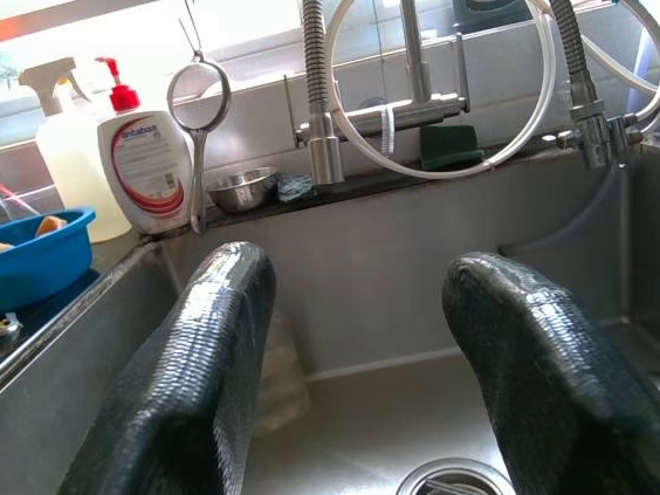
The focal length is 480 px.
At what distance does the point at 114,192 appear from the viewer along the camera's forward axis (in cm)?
51.5

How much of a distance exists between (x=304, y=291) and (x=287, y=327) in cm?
5.2

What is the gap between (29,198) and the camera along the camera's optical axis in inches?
21.37

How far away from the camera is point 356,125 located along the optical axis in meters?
0.494

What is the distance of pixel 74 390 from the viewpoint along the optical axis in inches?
13.63

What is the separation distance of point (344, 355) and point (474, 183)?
0.258 m

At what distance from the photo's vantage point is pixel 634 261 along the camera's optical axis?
50.5 cm

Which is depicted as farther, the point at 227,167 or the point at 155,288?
the point at 227,167

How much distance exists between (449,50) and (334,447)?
43.9cm

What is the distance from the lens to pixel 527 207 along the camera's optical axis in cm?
51.0

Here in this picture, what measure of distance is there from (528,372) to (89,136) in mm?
547

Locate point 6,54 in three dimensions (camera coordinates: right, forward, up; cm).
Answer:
(-38.1, 54.3, 22.8)

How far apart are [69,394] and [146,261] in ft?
0.599

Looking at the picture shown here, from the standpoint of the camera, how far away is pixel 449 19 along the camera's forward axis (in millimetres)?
553

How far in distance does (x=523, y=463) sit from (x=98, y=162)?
1.787ft

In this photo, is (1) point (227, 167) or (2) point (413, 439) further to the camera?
(1) point (227, 167)

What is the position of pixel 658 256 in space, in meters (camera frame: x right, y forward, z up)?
(0.330, 0.464, -0.009)

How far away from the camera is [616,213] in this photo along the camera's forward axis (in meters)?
0.506

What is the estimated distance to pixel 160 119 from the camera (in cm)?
49.8

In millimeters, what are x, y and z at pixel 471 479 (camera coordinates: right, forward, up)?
(128, 425, -209)
